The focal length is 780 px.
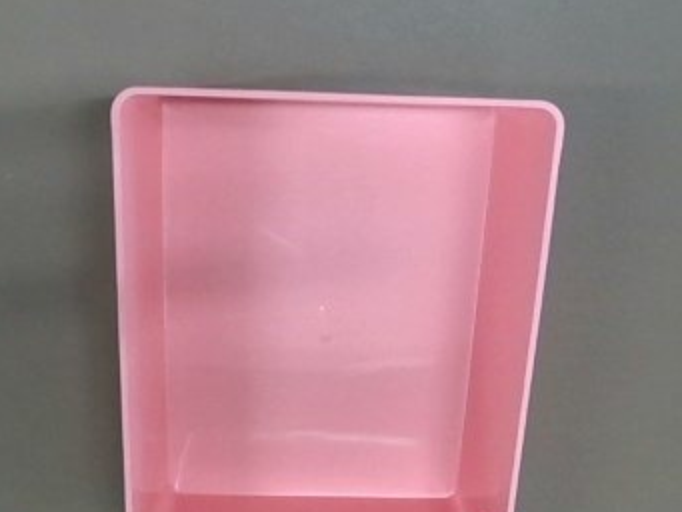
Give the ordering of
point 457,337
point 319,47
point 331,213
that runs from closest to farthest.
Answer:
point 319,47, point 331,213, point 457,337

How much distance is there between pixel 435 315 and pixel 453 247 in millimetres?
51

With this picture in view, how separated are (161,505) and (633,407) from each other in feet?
1.162

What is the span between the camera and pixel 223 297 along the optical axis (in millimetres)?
538

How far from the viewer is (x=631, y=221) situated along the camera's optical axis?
0.538 m

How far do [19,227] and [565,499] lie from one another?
1.481ft

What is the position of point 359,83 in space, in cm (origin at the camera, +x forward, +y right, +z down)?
(49.8, 1.1, -11.1)

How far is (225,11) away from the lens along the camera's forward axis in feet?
1.571

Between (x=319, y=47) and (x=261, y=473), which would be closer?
(x=319, y=47)

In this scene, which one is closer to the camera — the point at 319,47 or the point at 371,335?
the point at 319,47

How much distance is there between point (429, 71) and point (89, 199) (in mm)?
239

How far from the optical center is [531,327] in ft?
1.503

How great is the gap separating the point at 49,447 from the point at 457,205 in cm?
34.6

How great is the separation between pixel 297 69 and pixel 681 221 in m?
0.282

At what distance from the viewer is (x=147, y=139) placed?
1.526 feet

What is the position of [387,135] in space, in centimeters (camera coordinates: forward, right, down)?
(50.9, 3.0, -7.9)

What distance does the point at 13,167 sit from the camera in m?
0.501

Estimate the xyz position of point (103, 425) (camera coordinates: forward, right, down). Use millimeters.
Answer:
(562, -175, 124)

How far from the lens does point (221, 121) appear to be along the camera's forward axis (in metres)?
0.500

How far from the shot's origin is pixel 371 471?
587mm

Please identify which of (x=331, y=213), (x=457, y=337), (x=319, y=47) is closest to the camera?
(x=319, y=47)

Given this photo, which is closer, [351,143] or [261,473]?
[351,143]

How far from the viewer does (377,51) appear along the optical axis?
49.2 cm
